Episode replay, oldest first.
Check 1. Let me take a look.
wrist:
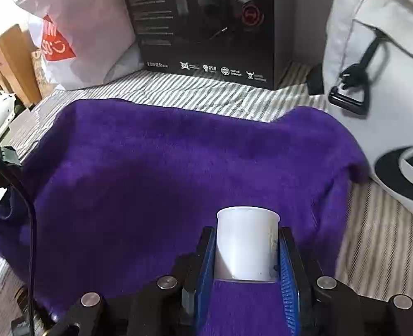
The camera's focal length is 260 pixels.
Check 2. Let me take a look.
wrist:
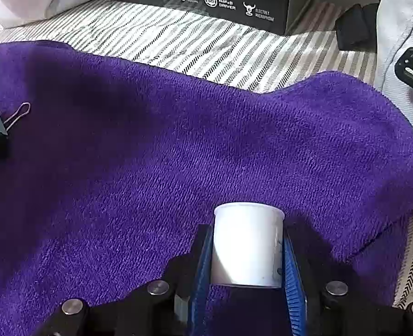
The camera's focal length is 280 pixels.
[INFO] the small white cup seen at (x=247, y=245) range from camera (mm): 100
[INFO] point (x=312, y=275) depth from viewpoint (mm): 78
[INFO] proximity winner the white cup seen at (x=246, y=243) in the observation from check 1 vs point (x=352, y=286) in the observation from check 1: white cup seen at (x=246, y=243) in the observation from check 1
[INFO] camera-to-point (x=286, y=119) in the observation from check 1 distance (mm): 214
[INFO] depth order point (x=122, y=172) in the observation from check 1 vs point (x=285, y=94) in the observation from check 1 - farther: point (x=285, y=94) in the observation from check 1
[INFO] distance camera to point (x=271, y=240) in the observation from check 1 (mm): 101
